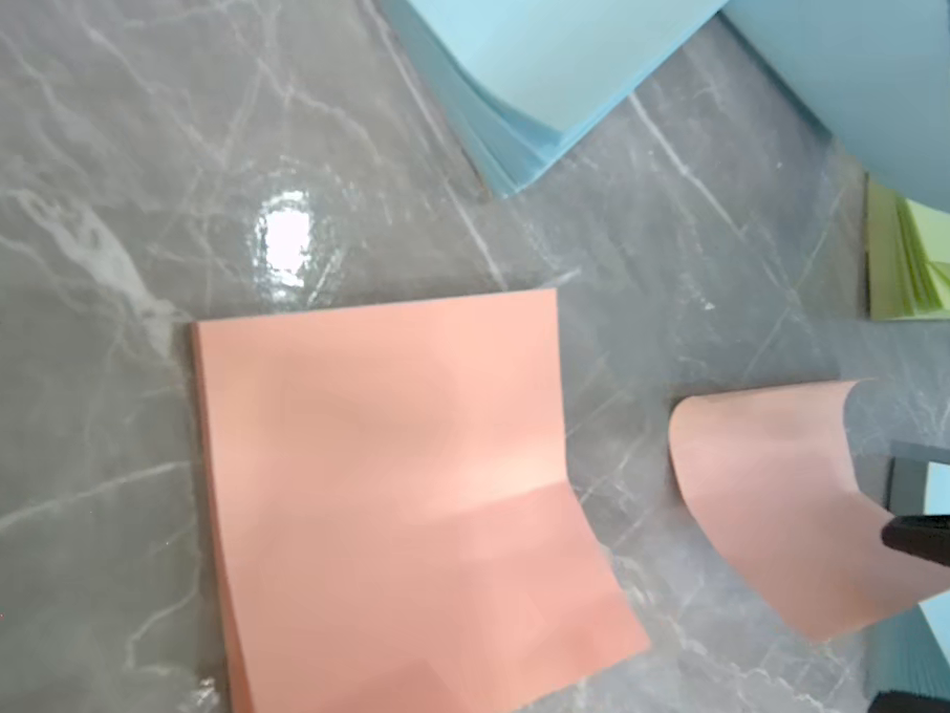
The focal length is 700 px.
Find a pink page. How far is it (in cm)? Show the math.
Location: (420, 593)
Opposite edges: (218, 568), (587, 522)
Span in the image = sqrt((587 - 218)^2 + (568 - 522)^2) = 372 px
Actual span ≈ 7.7 cm
Depth = focal length * actual span / span in the image = 700 * 7.7 / 372 = 14.5 cm
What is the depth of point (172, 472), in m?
0.123
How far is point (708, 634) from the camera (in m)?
0.194
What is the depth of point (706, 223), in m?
0.186
